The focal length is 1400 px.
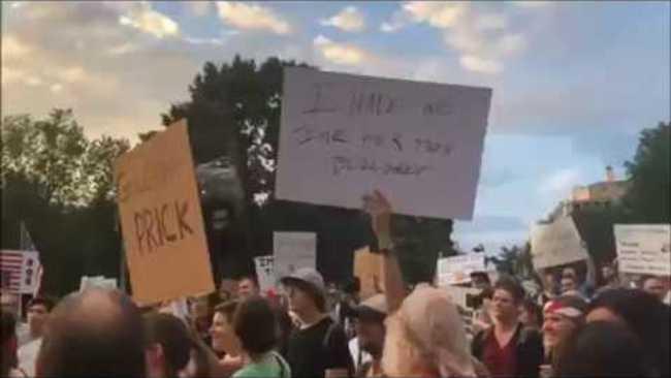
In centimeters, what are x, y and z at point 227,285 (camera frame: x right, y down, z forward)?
(-92, 82, 1191)

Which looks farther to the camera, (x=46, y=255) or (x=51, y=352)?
(x=46, y=255)

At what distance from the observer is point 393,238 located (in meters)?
5.95

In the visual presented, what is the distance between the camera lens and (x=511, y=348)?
7566 millimetres

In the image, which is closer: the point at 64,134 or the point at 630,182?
the point at 64,134

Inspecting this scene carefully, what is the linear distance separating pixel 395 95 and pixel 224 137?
46977 millimetres

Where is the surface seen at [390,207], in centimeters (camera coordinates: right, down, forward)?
(26, 9, 670)

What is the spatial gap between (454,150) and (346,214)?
45.8 meters

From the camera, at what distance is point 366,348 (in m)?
6.43

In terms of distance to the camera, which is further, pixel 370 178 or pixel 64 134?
pixel 64 134

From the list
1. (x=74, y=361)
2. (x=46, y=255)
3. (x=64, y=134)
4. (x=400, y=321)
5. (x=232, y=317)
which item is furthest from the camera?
(x=64, y=134)

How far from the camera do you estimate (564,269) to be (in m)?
14.1

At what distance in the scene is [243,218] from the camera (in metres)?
50.8

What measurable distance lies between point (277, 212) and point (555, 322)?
45.2 metres

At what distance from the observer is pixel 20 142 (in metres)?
40.9

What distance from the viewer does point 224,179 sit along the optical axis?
80.5 feet

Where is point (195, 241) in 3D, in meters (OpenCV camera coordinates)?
(-0.67, 0.25, 6.69)

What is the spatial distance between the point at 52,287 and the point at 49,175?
47.2ft

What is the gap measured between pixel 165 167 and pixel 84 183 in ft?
140

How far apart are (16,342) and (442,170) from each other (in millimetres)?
2829

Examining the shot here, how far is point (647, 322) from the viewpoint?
163 inches

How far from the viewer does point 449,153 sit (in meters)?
6.98

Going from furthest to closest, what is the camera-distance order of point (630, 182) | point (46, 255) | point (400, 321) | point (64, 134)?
1. point (630, 182)
2. point (64, 134)
3. point (46, 255)
4. point (400, 321)
